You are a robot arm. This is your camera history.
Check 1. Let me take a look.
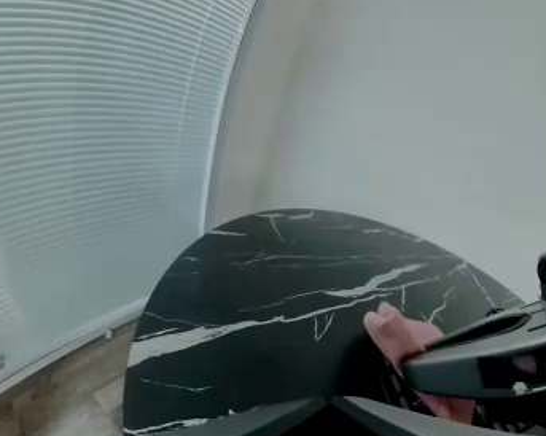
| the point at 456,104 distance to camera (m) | 0.709 |
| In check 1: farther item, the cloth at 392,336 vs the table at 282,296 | table |
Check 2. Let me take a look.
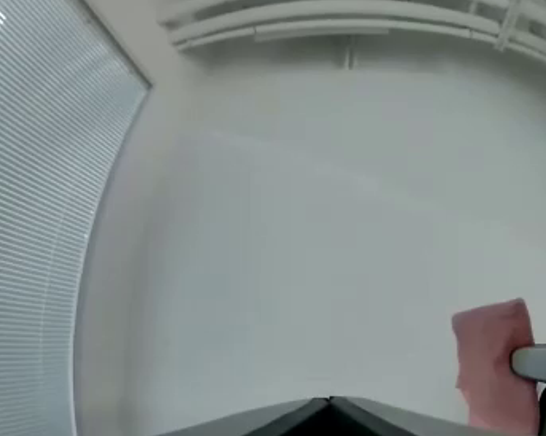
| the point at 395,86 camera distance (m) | 1.247 |
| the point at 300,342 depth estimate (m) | 0.874 |
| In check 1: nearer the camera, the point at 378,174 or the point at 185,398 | point at 185,398 |
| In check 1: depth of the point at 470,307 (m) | 0.299 |
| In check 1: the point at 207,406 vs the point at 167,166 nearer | point at 207,406 |
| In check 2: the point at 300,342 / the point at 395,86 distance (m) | 1.464 |
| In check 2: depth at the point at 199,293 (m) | 1.119 |
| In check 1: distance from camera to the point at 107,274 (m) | 0.873 |
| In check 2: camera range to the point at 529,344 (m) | 0.097 |
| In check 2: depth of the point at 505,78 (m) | 1.066 |
